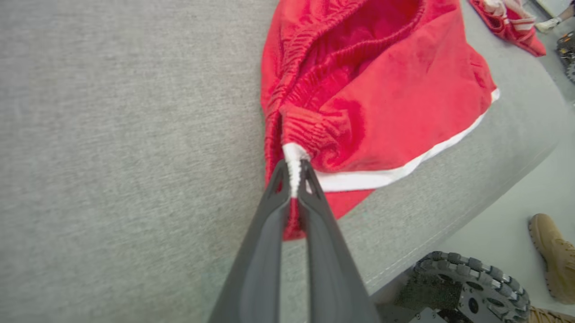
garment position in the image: (395, 90)
